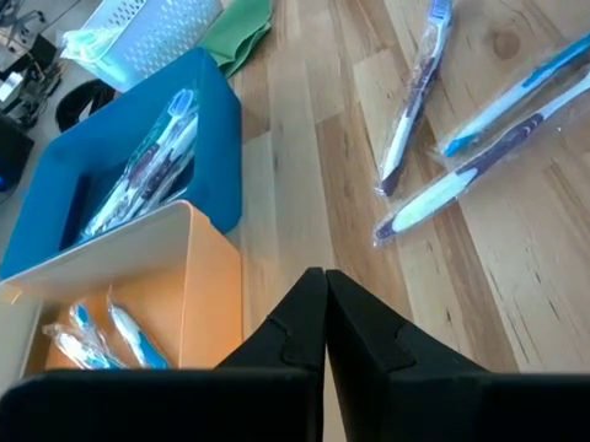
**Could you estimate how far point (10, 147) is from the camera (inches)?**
Roughly 124.6 inches.

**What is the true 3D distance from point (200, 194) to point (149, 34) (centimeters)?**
Roughly 29.6 centimeters.

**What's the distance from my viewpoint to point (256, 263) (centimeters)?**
Roughly 30.9 centimeters.

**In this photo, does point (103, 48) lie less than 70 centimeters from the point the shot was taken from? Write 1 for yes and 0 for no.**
1

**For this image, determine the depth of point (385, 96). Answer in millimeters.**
Roughly 320 millimeters.

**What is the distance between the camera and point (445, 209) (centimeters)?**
Roughly 25.1 centimeters.

